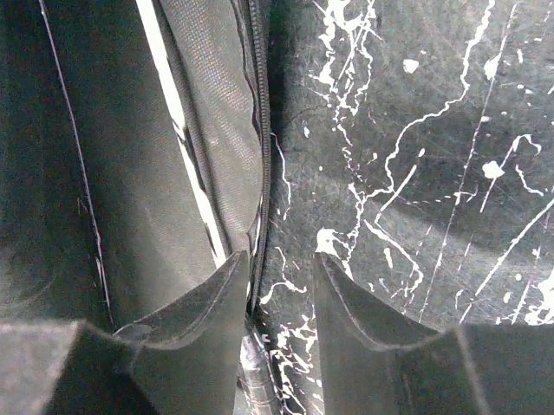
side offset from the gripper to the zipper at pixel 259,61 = Left: 0.9 cm.
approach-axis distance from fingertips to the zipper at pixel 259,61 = 7.3 cm.
